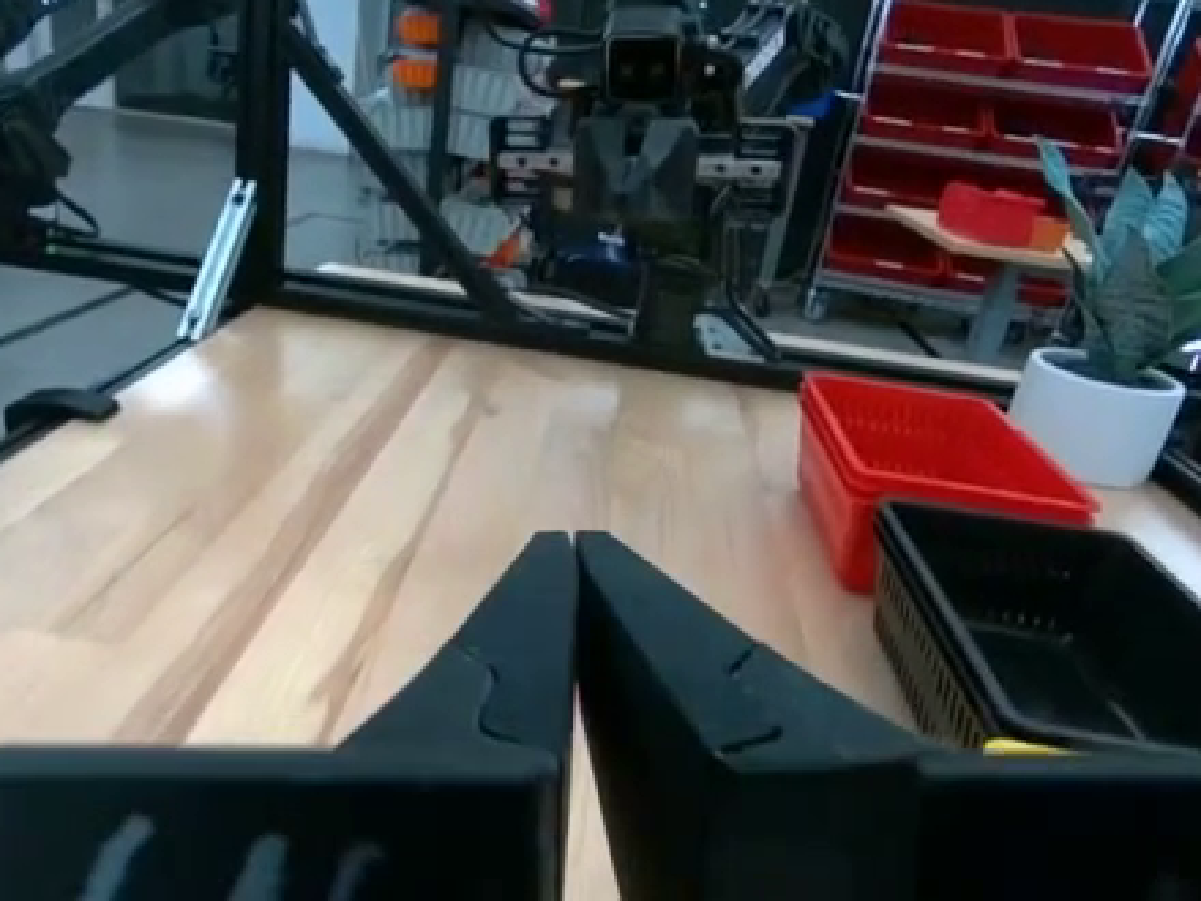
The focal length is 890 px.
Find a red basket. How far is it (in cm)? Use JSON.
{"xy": [1084, 53], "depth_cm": 344.1}
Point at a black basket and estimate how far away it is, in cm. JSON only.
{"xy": [1054, 645], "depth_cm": 40.1}
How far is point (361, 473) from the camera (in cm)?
50.1
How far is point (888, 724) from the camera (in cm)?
6.1
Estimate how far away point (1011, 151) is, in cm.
360.4
